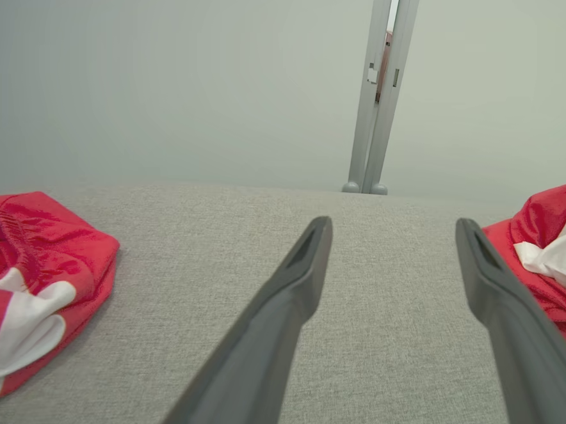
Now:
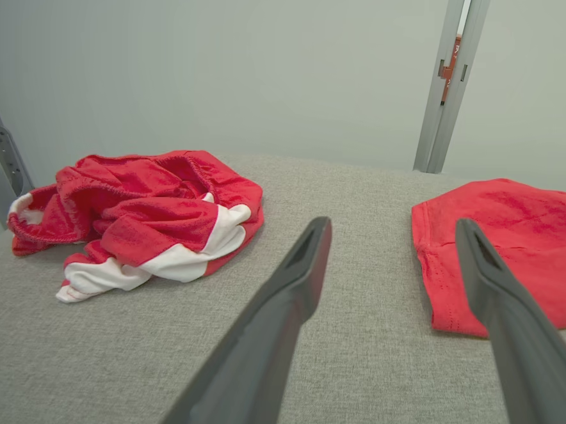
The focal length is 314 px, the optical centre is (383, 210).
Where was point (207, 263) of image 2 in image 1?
[3, 380]
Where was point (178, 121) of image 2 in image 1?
[58, 136]
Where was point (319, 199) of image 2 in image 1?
[202, 248]
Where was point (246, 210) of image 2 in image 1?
[66, 290]
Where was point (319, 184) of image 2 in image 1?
[208, 224]
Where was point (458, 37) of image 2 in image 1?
[387, 37]
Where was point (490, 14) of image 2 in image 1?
[420, 14]
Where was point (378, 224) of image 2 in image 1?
hidden
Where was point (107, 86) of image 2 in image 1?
out of view
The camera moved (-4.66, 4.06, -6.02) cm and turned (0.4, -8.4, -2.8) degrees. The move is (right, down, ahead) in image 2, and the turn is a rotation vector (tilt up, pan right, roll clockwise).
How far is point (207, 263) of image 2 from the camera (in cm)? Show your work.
Same point in image 1: (3, 380)
Lens distortion: too large to triangulate
Depth by eye ≈ 23.6 cm
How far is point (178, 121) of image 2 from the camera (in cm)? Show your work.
Same point in image 1: (58, 136)
Lens distortion: too large to triangulate
Depth by eye ≈ 70.5 cm
